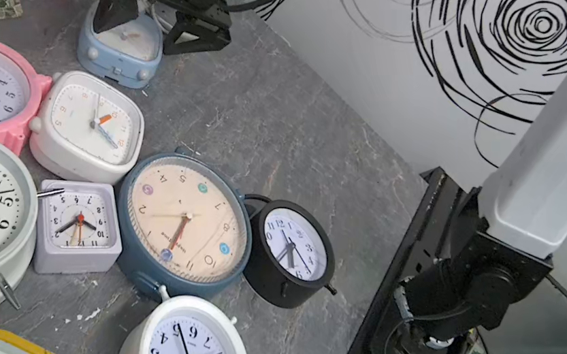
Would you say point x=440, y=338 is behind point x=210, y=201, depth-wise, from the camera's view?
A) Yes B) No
A
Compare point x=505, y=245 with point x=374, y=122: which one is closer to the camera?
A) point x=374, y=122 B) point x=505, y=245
B
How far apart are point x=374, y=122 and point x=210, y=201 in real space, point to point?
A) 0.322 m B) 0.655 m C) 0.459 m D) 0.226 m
C
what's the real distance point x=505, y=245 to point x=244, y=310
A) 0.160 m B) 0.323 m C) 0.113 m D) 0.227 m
D
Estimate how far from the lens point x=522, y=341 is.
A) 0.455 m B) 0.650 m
B
